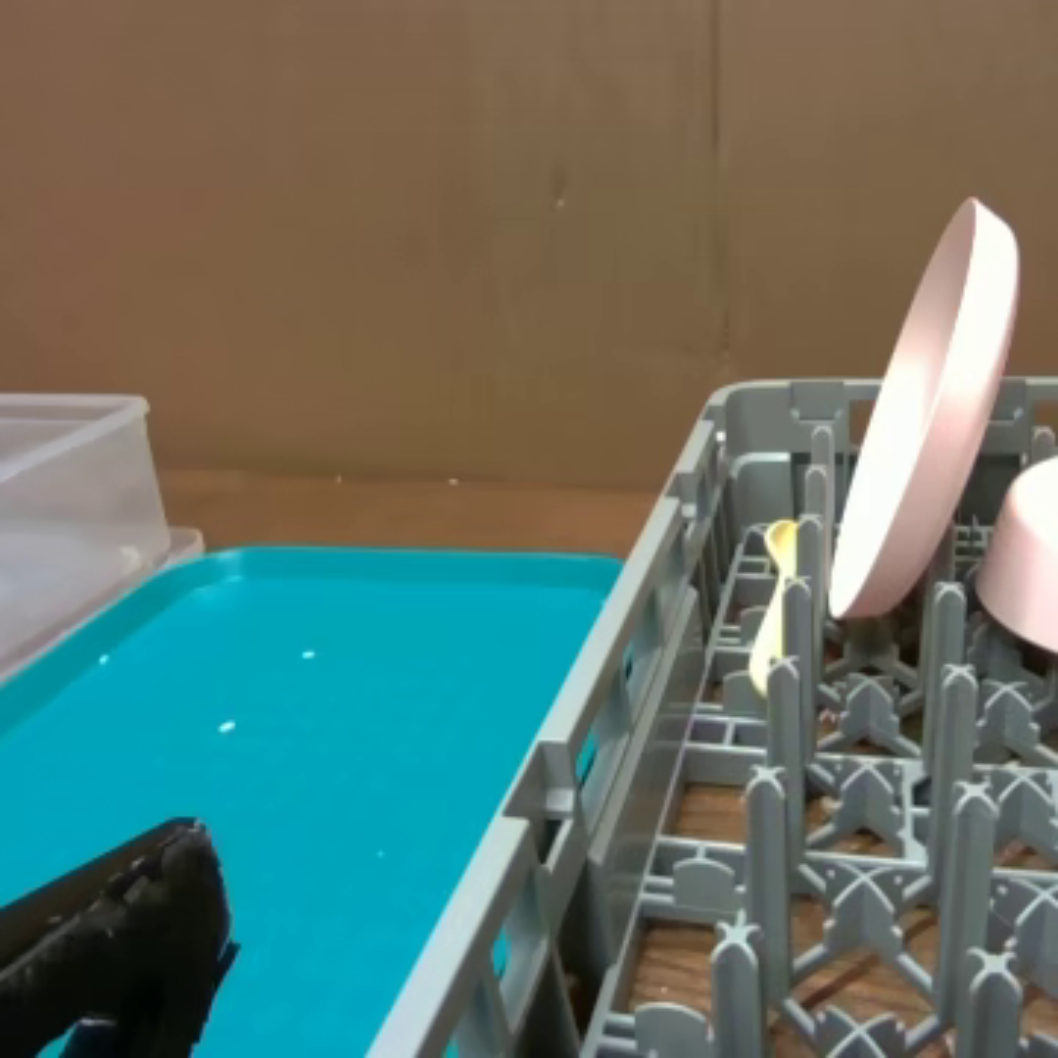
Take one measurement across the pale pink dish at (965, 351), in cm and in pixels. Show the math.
True span: about 15.8 cm
Opposite edges: (864, 615), (996, 219)
Apparent span = sqrt((996 - 864)^2 + (615 - 219)^2) = 417 px
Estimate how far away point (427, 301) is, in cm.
66.0
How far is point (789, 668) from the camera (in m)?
0.301
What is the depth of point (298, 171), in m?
0.646
